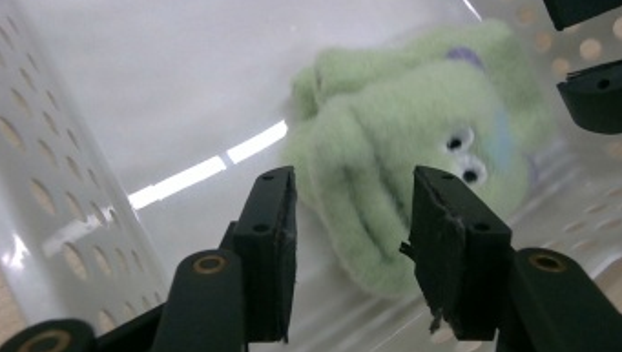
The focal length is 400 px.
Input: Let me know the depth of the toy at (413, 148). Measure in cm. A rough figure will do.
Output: Approx. 11 cm.
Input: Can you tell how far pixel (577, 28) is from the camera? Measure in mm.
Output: Approx. 166 mm.
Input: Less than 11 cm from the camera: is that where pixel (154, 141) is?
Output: No.
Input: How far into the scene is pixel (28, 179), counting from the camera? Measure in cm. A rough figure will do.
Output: Approx. 9 cm.
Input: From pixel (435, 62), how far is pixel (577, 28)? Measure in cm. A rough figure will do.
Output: Approx. 9 cm.
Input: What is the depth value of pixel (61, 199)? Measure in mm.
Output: Approx. 97 mm.
